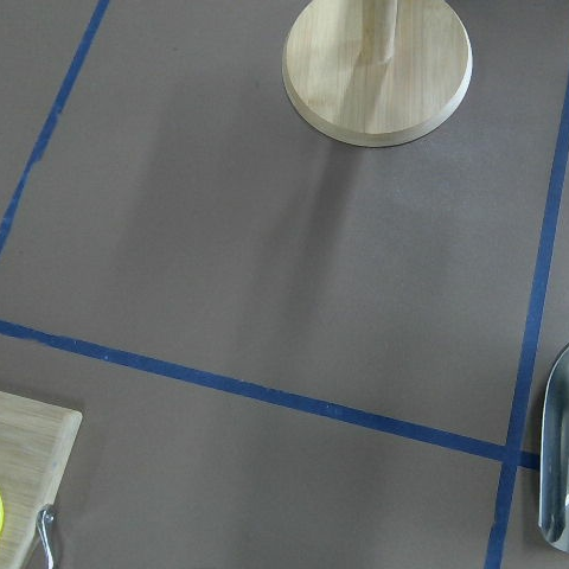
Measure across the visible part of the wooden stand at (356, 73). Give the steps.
Actual span ≈ 14.7 cm
Opposite edges: (283, 73), (470, 73)
Span in pixels = 470 - 283 = 187 px
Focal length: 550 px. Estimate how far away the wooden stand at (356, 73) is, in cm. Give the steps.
Depth = focal length × actual span / span in pixels = 550 × 14.7 / 187 = 43.2 cm
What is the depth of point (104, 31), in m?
0.465
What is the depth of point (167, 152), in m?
0.433
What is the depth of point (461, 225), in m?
0.407
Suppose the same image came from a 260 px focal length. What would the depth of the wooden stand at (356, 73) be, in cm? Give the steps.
Depth = focal length × actual span / span in pixels = 260 × 14.7 / 187 = 20.4 cm
